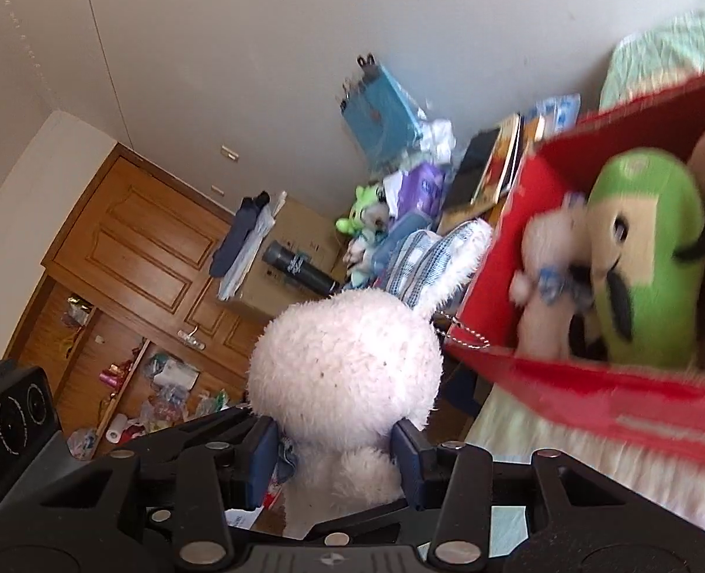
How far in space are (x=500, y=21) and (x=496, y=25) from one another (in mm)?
11

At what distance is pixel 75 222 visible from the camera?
2.216m

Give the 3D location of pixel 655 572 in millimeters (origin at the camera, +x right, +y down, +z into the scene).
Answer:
(45, 40, 41)

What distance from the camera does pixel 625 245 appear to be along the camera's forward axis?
0.184m

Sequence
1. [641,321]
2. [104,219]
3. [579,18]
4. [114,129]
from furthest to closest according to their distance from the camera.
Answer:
[104,219] > [114,129] > [579,18] > [641,321]

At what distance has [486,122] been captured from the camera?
869 millimetres

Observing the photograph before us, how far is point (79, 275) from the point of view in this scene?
221.5 cm

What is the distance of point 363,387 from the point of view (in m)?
0.122

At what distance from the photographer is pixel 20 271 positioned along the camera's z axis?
202.4cm

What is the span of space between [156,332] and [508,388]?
2470 millimetres

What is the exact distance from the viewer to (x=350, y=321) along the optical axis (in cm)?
13.3

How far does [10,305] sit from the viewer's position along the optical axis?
1.991 meters

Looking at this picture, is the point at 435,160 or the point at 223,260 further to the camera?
the point at 223,260

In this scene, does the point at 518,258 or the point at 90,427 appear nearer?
the point at 518,258

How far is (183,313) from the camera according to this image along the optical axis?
2446 millimetres

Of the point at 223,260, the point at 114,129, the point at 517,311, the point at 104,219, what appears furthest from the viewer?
the point at 104,219

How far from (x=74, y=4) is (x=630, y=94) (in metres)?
1.595

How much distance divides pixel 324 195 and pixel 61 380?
201.6 centimetres

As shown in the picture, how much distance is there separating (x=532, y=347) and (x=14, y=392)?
0.929ft

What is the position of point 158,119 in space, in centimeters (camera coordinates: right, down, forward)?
(-84.6, -75.7, 169.6)

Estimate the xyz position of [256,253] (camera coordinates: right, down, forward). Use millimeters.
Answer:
(-276, -98, 1231)

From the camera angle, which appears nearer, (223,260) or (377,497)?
(377,497)

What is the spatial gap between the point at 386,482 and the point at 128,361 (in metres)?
2.779
